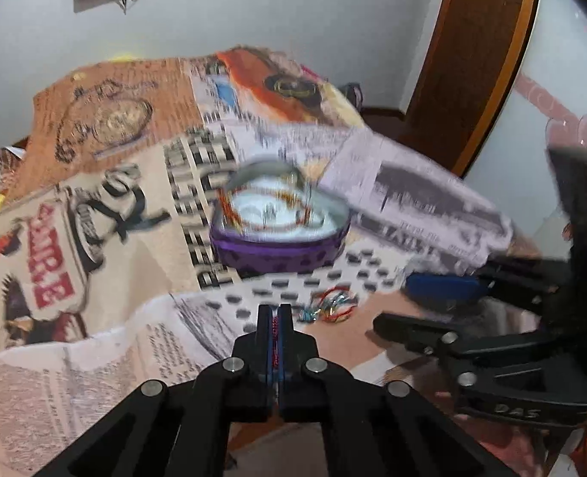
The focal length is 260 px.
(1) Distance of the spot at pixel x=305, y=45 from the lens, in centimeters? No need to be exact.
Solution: around 127 centimeters
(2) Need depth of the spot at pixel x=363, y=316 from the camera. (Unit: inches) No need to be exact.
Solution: around 6 inches
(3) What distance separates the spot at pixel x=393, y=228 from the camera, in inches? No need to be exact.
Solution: around 9 inches
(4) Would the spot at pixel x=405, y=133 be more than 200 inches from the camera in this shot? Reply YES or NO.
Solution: NO
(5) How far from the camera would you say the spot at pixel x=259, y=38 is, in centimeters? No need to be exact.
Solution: around 113 centimeters
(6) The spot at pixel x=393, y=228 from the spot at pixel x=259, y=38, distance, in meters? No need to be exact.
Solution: around 1.44 meters
